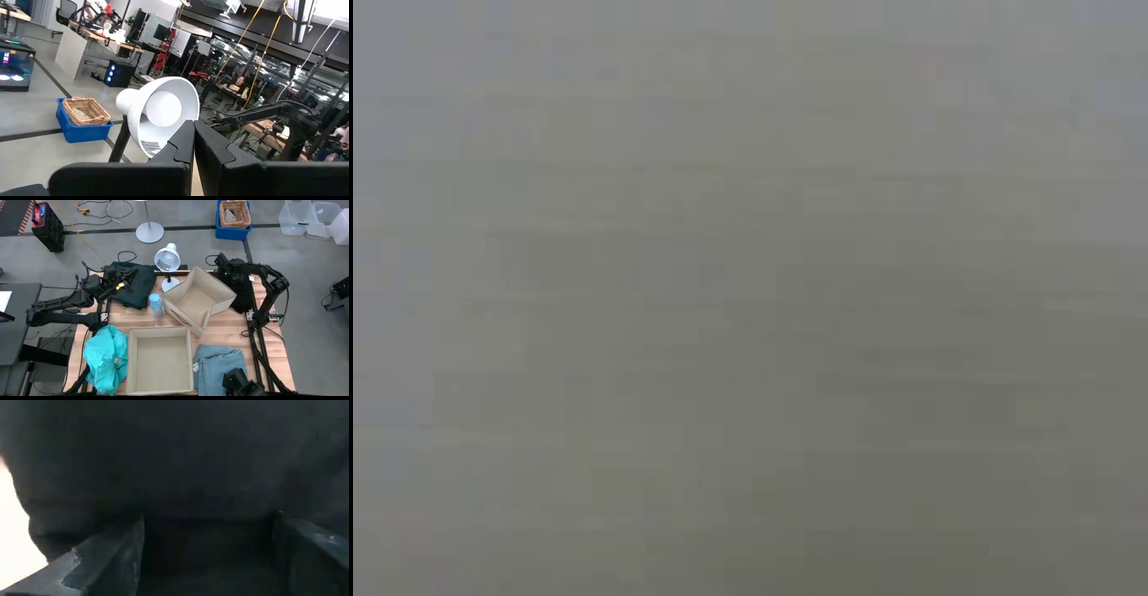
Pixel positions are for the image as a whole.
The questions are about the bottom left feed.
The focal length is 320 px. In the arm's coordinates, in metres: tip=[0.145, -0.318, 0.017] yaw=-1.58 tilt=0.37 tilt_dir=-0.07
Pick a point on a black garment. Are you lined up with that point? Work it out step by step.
Black garment: pixel (253, 408)
Going straight down, the gripper lands at: (207, 525)
Gap right in the image ≈ 0.012 m
Gap up in the image ≈ 0.037 m
Image right, in the arm's axes = (cos(yaw), sin(yaw)) = (cos(-1.58), sin(-1.58)) = (-0.009, -1.000)
Image up, in the arm's axes = (-sin(yaw), cos(yaw)) = (1.000, -0.009)
Move = gap right × image right + gap up × image up = 0.012 × (-0.009, -1.000) + 0.037 × (1.000, -0.009) = (0.037, -0.012) m
Goal = tip + move = (0.145, -0.318) + (0.037, -0.012) = (0.182, -0.330) m
Length of the move = √(0.037² + (-0.012)²) = 0.039 m
Lined up (within 0.02 m)? 0.039 ≥ 0.02, so no
